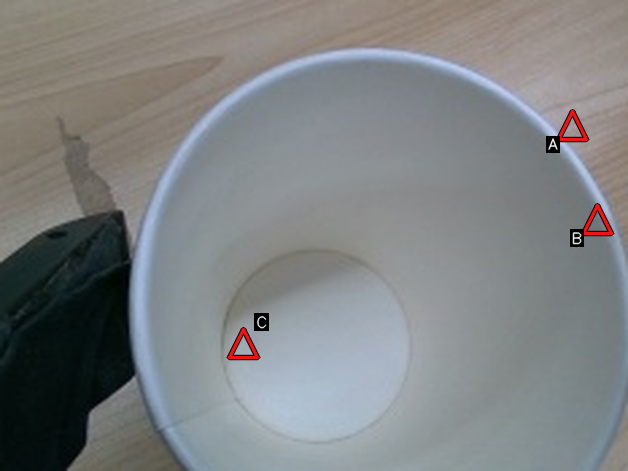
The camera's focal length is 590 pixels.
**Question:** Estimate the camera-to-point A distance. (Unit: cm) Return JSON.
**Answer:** {"value_cm": 20.3}

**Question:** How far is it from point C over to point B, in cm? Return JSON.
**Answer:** {"value_cm": 10.4}

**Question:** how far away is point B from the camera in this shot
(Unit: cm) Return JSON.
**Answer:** {"value_cm": 9.0}

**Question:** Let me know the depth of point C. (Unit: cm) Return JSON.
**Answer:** {"value_cm": 16.5}

